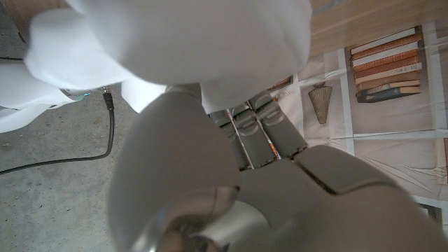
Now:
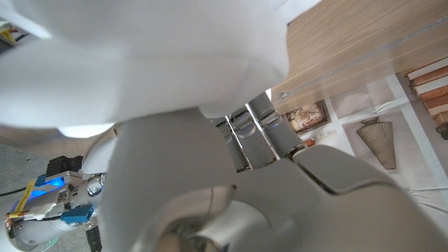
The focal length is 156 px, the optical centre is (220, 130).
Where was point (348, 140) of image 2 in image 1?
[301, 100]
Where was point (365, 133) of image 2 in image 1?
[313, 95]
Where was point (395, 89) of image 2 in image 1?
[341, 61]
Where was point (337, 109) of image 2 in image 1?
[299, 73]
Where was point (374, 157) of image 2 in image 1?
[314, 114]
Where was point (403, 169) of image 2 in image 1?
[329, 123]
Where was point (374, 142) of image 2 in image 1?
[317, 102]
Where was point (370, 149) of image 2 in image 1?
[314, 108]
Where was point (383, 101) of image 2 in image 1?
[331, 69]
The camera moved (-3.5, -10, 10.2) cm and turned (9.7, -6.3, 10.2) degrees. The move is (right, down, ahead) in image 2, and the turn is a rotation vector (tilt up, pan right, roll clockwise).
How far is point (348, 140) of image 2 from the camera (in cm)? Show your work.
Same point in image 1: (301, 100)
Lens distortion: small
Corrected for the turn = (301, 100) rotated by (-9.7, 6.3, -10.2) degrees = (317, 110)
Shift in x = 317 − 348 = -31 px
Pixels from centre = 317 − 220 = 97 px
Depth = (focal length × move right − pixels from centre × move ahead) / shift = (156 × (-3.5) − 97 × 10.2) / (-31) = (-546 − 989.4) / (-31) = -1535.4 / (-31) = 49.5 cm
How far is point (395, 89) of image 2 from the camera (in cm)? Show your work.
Same point in image 1: (341, 61)
Lens distortion: small, but non-square pixels can throw off triangulation
Depth ≈ 40.4 cm
